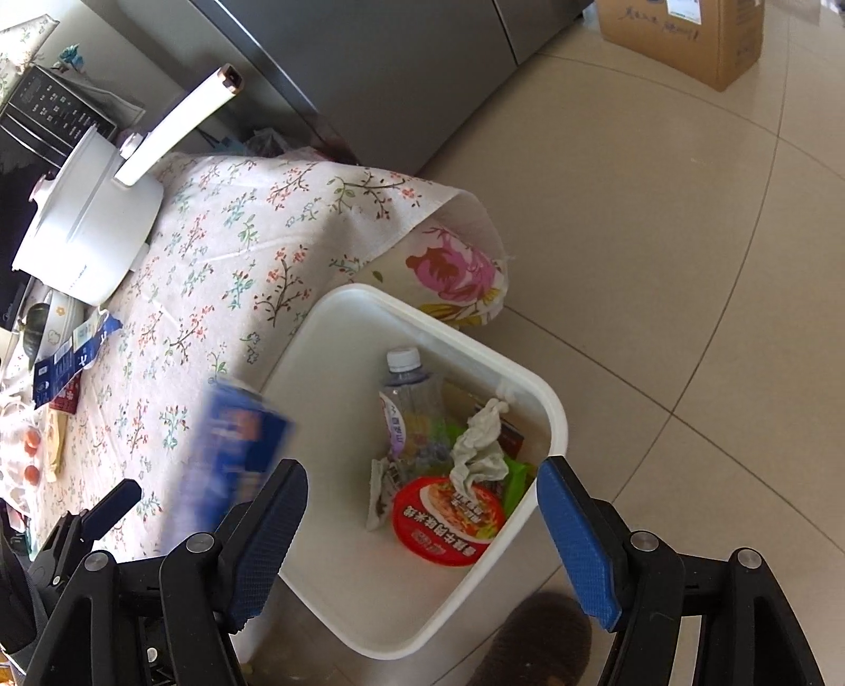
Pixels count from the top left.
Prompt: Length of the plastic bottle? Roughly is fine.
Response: It's about 13 cm long.

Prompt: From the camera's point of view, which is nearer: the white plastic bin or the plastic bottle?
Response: The white plastic bin, I think.

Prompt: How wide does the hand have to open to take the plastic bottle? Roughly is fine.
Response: I'd estimate 6 cm.

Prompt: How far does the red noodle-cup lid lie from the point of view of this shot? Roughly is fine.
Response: About 36 cm.

